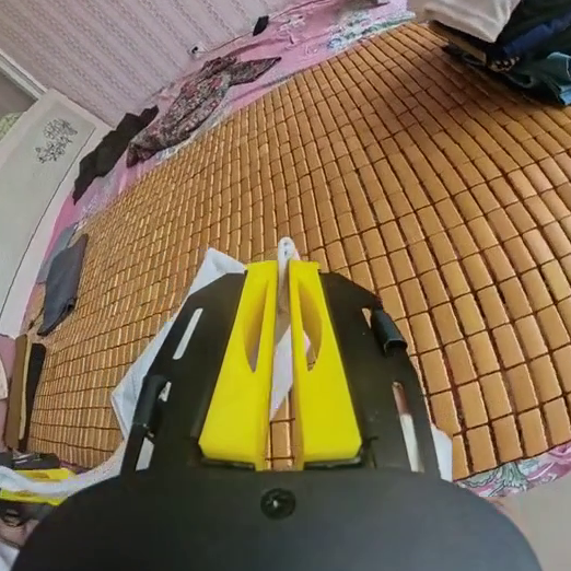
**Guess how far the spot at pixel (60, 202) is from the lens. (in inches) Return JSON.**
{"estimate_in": 46.4}

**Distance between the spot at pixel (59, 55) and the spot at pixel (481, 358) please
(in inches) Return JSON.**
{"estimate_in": 83.8}

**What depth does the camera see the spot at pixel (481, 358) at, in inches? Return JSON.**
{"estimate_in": 8.7}

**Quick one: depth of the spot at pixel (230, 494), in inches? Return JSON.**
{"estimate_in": 1.9}

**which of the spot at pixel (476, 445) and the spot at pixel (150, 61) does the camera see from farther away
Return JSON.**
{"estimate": "spot at pixel (150, 61)"}

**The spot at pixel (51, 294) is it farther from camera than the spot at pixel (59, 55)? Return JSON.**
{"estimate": false}

